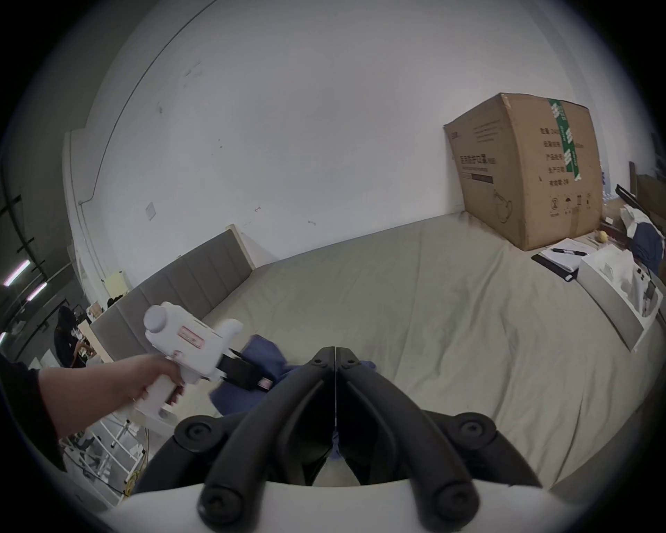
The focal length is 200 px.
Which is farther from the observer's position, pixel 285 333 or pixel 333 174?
pixel 333 174

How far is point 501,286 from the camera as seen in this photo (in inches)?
14.78

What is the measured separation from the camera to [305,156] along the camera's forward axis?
103.9 centimetres

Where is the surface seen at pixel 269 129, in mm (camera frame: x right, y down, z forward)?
(-391, -851, 989)

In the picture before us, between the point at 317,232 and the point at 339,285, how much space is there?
624mm

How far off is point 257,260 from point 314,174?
781 mm

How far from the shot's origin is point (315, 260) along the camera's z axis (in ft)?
3.494

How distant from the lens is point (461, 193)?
3.039 ft

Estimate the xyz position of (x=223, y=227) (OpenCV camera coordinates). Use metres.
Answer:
(-0.861, -0.315, 1.392)

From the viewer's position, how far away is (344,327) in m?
0.495

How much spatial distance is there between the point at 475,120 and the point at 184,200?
205.4 centimetres

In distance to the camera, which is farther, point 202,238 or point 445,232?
point 202,238

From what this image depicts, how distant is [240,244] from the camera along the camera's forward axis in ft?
4.545

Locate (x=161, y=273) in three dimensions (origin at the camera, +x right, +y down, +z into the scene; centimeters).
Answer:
(-87.6, 3.5, 76.1)

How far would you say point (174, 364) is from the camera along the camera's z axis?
203 mm

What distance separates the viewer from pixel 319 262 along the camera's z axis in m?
1.015

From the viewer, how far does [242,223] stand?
134.1 cm

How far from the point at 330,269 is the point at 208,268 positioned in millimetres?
775

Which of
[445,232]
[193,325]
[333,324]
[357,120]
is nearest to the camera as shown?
[193,325]

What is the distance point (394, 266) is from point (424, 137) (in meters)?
0.766

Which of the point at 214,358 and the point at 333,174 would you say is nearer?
the point at 214,358

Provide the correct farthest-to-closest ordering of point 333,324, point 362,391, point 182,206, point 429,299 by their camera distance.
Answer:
point 182,206 > point 333,324 > point 429,299 > point 362,391

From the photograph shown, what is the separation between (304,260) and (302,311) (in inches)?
21.09
